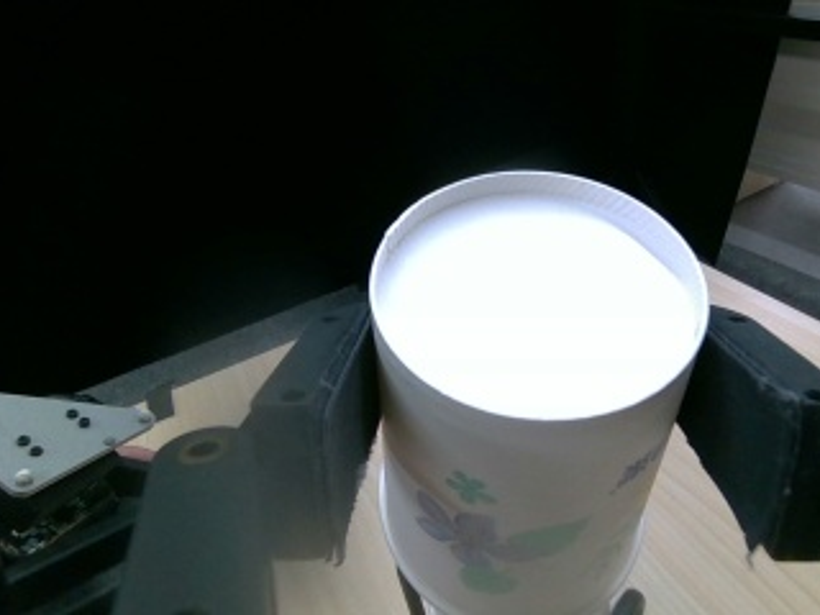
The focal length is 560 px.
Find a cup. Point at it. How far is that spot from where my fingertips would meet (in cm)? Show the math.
Where the fingertips would meet: at (522, 339), depth: about 11.2 cm
Cup: at (541, 301), depth: about 8.7 cm
Ahead = object depth - fingertip depth = 8.7 - 11.2 = -2.5 cm
Right of the fingertips: about 0.1 cm
Down from the fingertips: about -0.7 cm
Distance = sqrt(ahead^2 + right^2 + down^2) = sqrt((-2.5)^2 + 0.1^2 + (-0.7)^2) = 2.6 cm
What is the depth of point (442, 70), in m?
0.888
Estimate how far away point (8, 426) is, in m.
0.234
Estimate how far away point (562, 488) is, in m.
0.080
